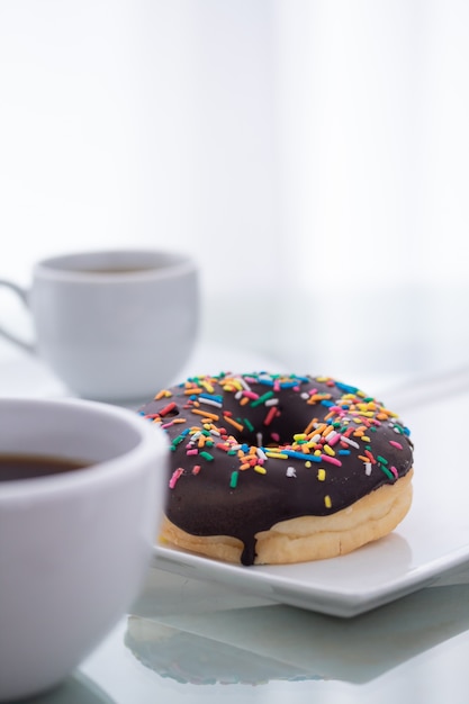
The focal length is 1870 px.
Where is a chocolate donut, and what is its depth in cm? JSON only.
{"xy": [280, 467], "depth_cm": 61.2}
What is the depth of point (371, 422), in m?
0.643
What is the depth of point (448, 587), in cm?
61.1
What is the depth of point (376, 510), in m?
0.615
